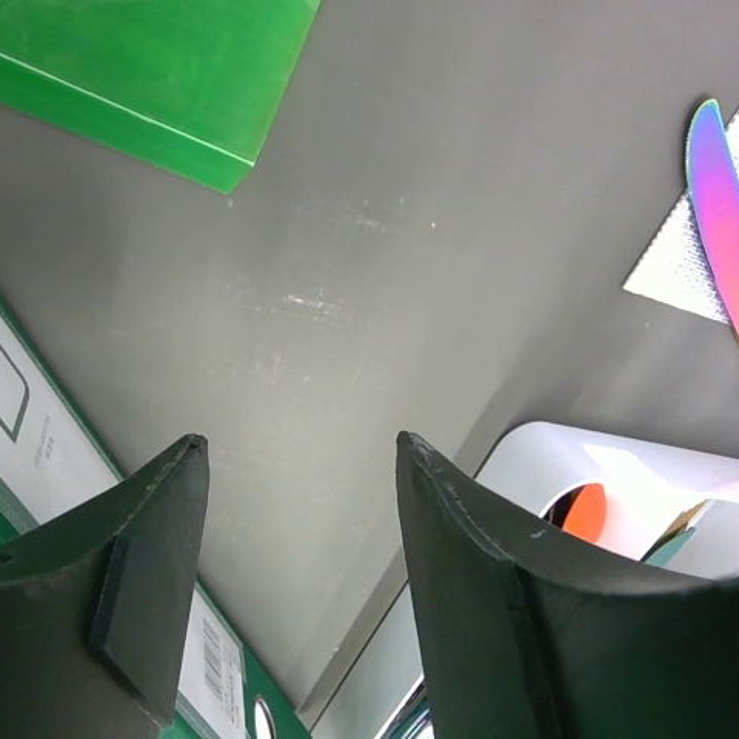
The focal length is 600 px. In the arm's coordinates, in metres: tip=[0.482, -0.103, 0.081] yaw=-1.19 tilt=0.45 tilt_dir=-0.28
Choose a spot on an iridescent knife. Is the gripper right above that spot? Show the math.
Iridescent knife: pixel (727, 234)
Spot straight below the gripper: (250, 343)
Offset right in the image ≈ 0.177 m
Offset up in the image ≈ 0.023 m
Image right, in the arm's axes = (cos(yaw), sin(yaw)) = (cos(-1.19), sin(-1.19)) = (0.372, -0.928)
Image up, in the arm's axes = (-sin(yaw), cos(yaw)) = (0.928, 0.372)
Move = offset right * image right + offset up * image up = 0.177 * (0.372, -0.928) + 0.023 * (0.928, 0.372) = (0.087, -0.156) m
Target = tip + move = (0.482, -0.103) + (0.087, -0.156) = (0.569, -0.259) m
Length of the move = sqrt(0.087^2 + (-0.156)^2) = 0.179 m
Lined up (within 0.02 m)? 0.179 >= 0.02, so no
